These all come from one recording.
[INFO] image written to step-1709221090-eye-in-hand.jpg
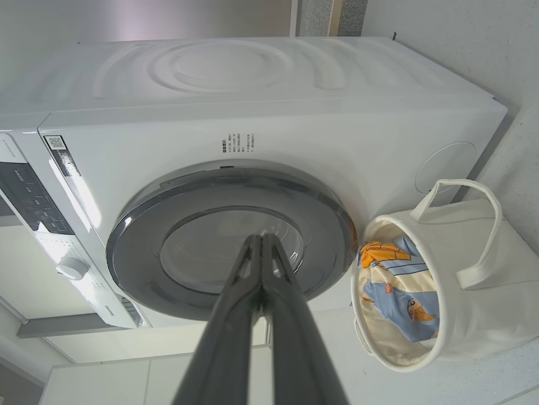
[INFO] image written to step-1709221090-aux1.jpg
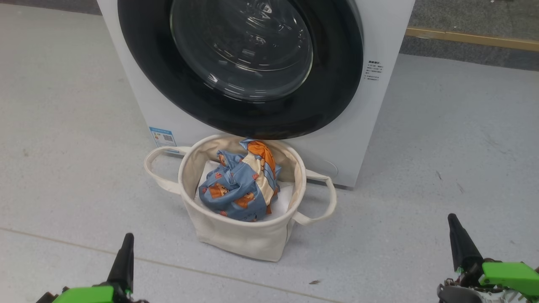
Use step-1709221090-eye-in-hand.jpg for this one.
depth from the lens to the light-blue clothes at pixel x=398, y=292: 46.8 cm
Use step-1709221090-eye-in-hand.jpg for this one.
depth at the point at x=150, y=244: 49.8 cm
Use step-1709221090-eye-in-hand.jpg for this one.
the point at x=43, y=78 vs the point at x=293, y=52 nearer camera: the point at x=43, y=78
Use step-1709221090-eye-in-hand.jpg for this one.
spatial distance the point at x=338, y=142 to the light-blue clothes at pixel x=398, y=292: 27.2 cm
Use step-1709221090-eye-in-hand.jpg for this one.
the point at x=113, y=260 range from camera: 48.5 cm
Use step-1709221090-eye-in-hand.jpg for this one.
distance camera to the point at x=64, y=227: 47.7 cm
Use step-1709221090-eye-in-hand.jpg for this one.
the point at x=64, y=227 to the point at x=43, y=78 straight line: 29.6 cm
